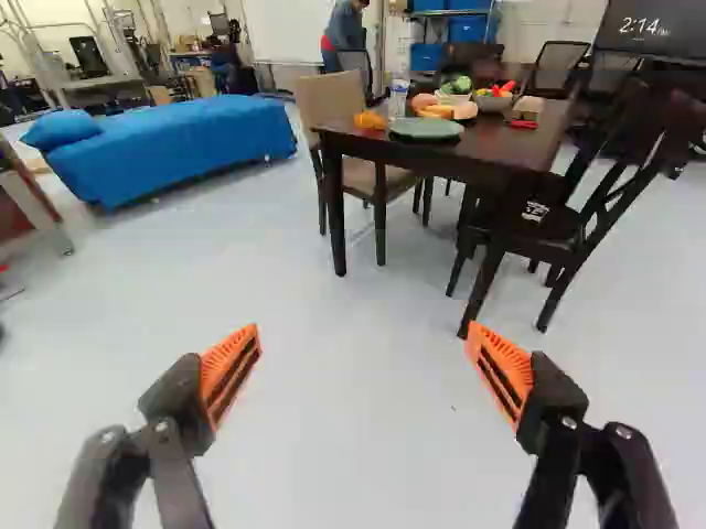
Need depth of the spot at pixel (254,104) from the camera.

The spot at pixel (254,104) sits 230 centimeters from the camera.

what is distance of the spot at pixel (350,86) to the camera

The distance between the camera and the spot at pixel (350,86) comes out to 148 centimeters.

Can you tell how far the spot at pixel (342,363) is from the camera?

Looking through the camera, the spot at pixel (342,363) is about 110 centimeters away.

how far is it the spot at pixel (378,204) to the spot at pixel (350,86)

The straight-line distance between the spot at pixel (378,204) and the spot at pixel (350,86) is 73 centimeters.

Depth of the spot at pixel (378,204) from the viewer?

The spot at pixel (378,204) appears at a camera distance of 134 centimeters.

What is the depth value of the spot at pixel (374,342)?

By my estimate, the spot at pixel (374,342) is 117 centimeters from the camera.

